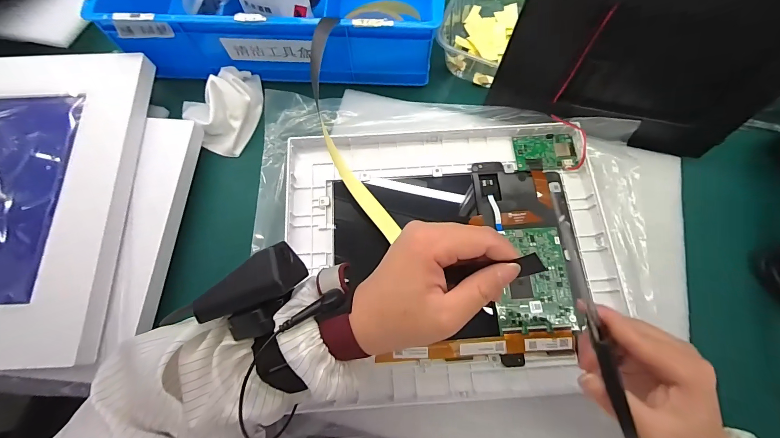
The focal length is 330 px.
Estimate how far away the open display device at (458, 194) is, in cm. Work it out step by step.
Edges: (283, 237), (606, 237)
Actual span ≈ 30.4 cm
Span in the image = 606 - 283 = 323 px
Depth = focal length × actual span / span in the image = 330 × 30.4 / 323 = 31.1 cm
